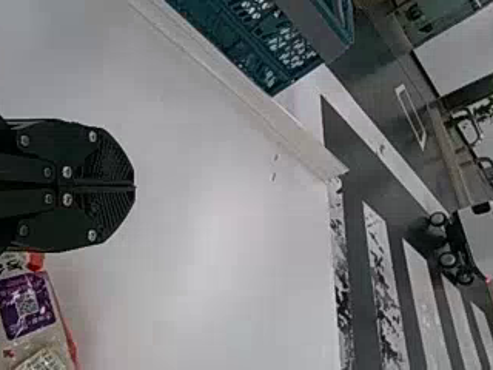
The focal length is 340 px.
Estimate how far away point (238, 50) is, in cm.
42.8
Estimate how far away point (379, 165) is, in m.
3.416
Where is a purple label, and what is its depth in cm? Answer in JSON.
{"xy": [22, 296], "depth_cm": 20.3}
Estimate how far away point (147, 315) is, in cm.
26.4
